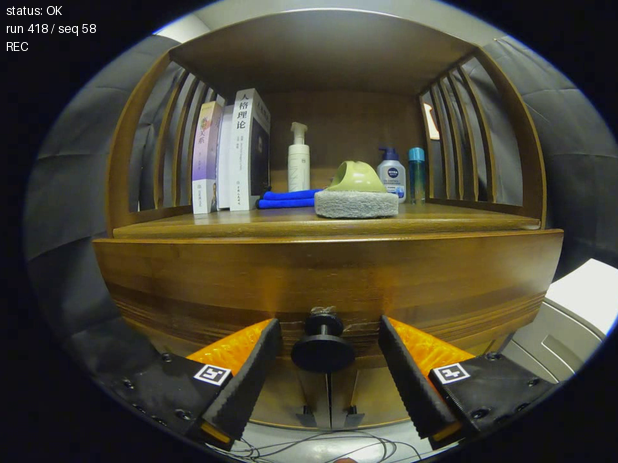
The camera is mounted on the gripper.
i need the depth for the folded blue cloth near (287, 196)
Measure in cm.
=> Approx. 34.5 centimeters
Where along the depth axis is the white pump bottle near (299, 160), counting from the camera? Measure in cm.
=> Approx. 38.8 centimeters
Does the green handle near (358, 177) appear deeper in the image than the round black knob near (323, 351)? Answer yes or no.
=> Yes
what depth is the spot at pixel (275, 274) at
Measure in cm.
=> Approx. 13.9 centimeters
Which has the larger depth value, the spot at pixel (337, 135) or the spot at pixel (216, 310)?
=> The spot at pixel (337, 135)
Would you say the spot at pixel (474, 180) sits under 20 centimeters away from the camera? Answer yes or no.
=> No
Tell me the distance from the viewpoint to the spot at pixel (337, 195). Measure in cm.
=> Approx. 16.5 centimeters
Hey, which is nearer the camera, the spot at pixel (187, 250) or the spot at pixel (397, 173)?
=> The spot at pixel (187, 250)
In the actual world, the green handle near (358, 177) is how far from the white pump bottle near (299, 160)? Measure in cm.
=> Approx. 24.8 centimeters
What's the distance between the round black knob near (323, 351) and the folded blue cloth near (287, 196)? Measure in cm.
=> Approx. 28.4 centimeters
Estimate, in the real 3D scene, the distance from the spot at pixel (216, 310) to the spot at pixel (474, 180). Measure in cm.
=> Approx. 42.7 centimeters
